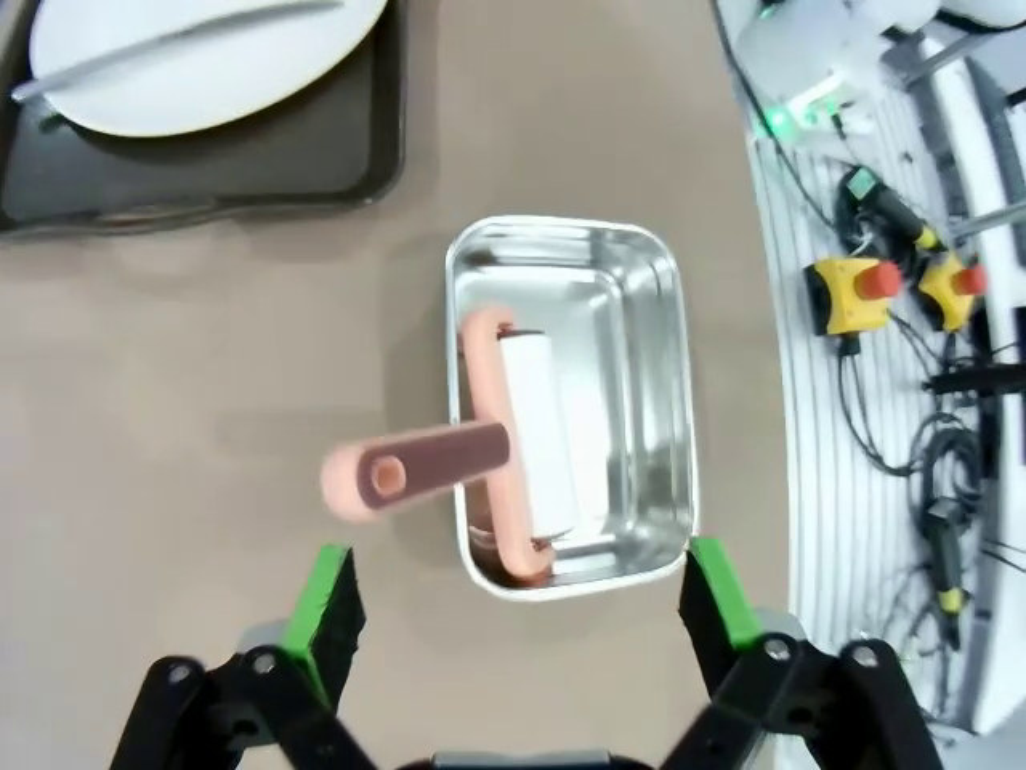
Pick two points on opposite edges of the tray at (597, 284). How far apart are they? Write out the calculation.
Real span ≈ 18.6 cm
Edge pixels: (558, 219), (583, 592)
Span in pixels = √((583 − 558)² + (592 − 219)²) = 374 px
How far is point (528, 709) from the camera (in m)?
0.319
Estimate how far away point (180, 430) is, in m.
0.279
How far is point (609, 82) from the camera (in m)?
0.369
